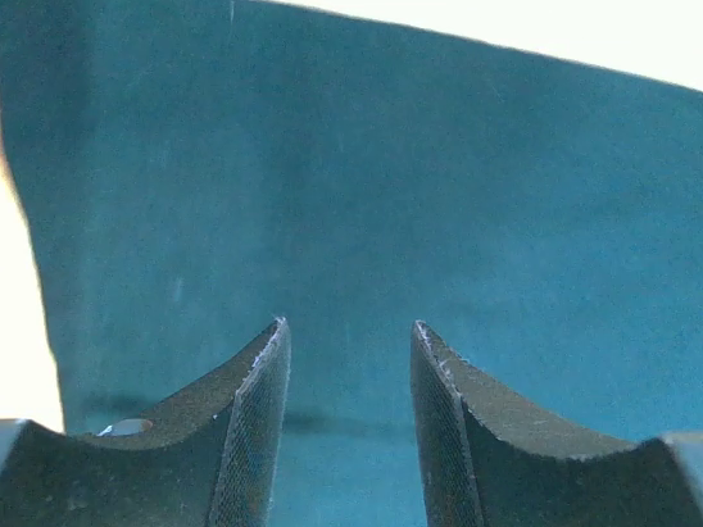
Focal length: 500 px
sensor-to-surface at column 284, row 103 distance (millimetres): 189
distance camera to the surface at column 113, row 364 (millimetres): 234
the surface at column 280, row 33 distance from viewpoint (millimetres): 177
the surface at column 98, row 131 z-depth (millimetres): 184
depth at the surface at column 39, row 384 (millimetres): 233
